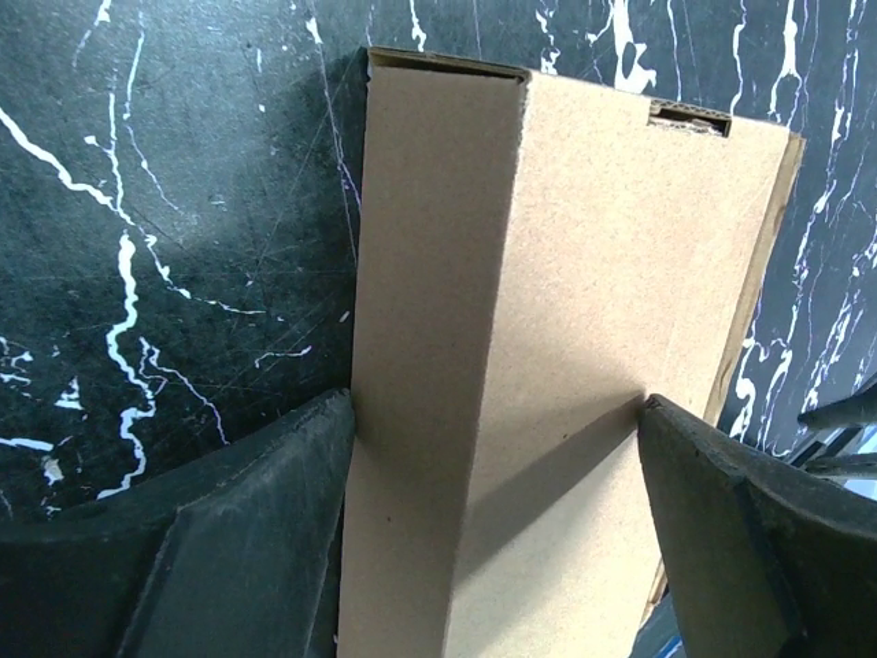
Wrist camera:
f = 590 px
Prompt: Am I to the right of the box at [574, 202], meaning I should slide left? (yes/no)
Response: no

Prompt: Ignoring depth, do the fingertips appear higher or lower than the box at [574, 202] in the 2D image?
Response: lower

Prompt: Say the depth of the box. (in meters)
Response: 0.104

